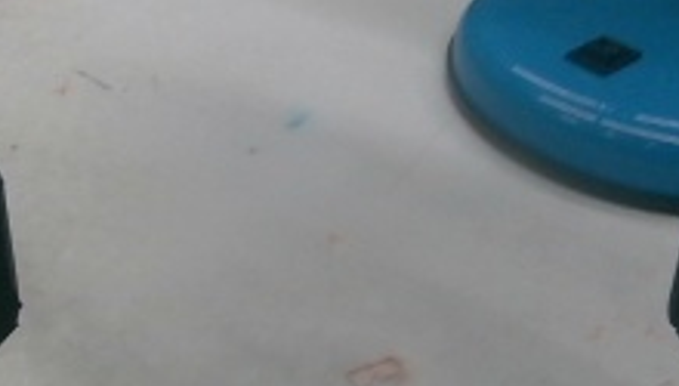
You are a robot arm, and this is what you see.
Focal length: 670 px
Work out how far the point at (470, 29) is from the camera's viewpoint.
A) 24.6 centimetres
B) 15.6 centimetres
A
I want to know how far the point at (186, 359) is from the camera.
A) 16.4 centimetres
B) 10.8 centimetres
A
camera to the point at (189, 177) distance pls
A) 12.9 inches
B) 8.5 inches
B
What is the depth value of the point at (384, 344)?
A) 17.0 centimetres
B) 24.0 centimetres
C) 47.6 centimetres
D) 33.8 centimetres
A
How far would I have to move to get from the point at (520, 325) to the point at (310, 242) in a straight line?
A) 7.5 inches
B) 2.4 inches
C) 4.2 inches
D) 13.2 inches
B
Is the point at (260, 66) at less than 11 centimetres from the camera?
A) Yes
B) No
B
